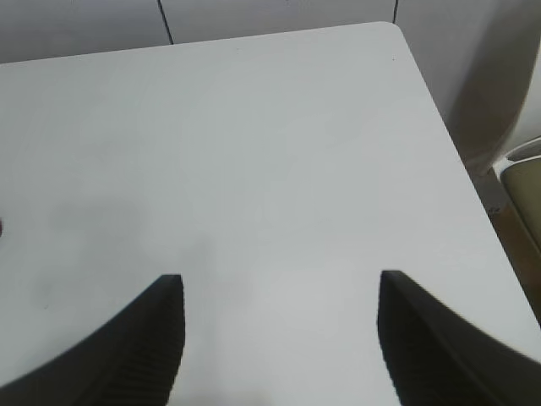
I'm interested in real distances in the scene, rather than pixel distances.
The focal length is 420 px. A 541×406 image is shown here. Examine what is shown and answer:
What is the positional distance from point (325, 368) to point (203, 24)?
0.584 metres

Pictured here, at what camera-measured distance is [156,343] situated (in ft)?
0.313

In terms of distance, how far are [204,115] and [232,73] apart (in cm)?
9.7

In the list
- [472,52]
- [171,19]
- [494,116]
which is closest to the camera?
[171,19]

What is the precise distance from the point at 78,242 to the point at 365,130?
1.219 ft

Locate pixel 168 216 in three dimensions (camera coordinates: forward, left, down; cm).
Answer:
(47.8, 11.5, 3.2)

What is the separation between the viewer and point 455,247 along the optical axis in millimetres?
451

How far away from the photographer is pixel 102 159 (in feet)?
1.742

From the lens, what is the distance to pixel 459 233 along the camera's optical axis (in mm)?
460

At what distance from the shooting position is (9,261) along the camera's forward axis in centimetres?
44.6

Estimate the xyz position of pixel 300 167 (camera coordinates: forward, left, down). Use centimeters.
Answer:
(52.0, -3.7, -2.6)

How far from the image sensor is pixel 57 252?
0.452 m

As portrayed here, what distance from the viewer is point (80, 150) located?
0.540m

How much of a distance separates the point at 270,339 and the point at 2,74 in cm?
55.6

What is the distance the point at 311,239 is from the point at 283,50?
0.344 m

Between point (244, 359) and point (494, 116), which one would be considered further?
point (494, 116)

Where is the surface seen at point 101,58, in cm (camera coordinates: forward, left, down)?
(65.5, 25.9, -19.9)

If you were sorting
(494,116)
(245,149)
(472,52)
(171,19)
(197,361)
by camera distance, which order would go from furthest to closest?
(494,116)
(472,52)
(171,19)
(245,149)
(197,361)

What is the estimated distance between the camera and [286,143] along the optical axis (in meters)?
0.545

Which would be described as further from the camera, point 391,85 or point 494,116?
point 494,116

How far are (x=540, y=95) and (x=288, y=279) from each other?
0.643 m

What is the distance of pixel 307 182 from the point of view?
50.6cm

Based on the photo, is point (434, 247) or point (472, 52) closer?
point (434, 247)
